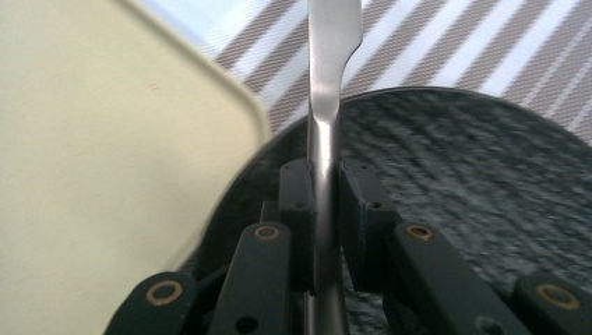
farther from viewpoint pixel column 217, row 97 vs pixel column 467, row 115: Pixel column 217, row 97.
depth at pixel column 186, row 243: 0.155 meters.
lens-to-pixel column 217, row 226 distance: 0.134 meters.
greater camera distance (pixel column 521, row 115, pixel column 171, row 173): Pixel column 171, row 173.
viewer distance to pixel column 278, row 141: 0.139 meters.
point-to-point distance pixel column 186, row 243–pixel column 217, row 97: 0.080 meters.
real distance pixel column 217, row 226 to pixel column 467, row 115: 0.125 meters.
